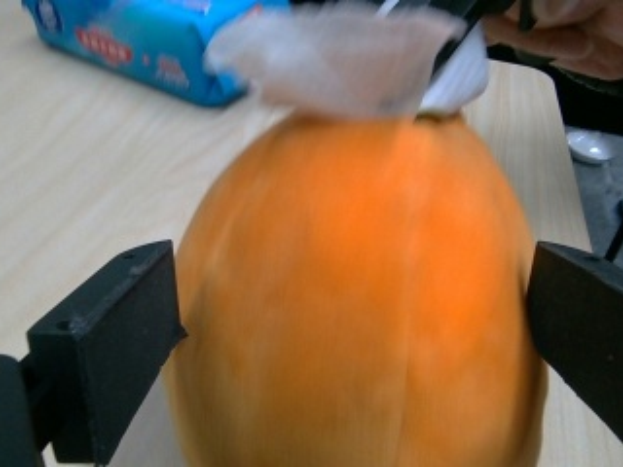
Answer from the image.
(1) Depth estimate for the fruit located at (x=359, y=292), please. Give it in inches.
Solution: 3.0 inches
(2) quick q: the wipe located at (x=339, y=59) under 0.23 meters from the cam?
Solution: Yep
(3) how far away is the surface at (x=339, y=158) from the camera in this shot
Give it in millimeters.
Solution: 102 millimeters
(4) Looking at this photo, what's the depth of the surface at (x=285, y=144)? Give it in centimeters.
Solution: 9.3 centimeters
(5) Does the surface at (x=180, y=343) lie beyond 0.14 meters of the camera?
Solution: Nope
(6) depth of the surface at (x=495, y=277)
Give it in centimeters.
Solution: 8.7 centimeters
